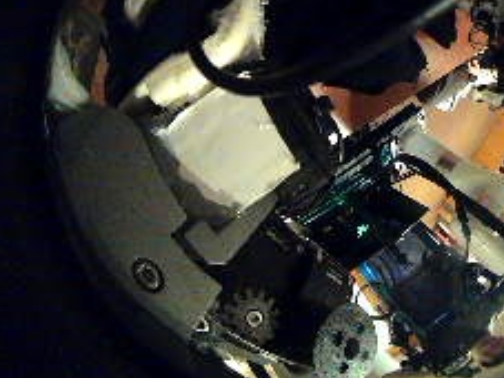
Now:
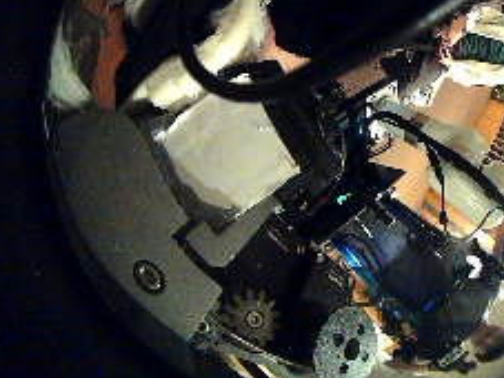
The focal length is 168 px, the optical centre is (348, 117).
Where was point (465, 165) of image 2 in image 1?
[488, 220]
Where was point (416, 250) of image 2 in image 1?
[430, 268]
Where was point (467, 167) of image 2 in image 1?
[490, 222]
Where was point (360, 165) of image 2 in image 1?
[382, 191]
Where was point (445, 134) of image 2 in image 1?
[475, 183]
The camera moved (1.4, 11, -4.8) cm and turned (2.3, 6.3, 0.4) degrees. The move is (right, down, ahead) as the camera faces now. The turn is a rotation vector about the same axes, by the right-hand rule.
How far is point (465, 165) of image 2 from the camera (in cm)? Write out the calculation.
In image 1: (488, 220)
Lens distortion: too large to triangulate
Estimated depth ≈ 28.2 cm
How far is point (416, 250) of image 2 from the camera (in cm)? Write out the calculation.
In image 1: (430, 268)
Lens distortion: too large to triangulate
Estimated depth ≈ 62.2 cm
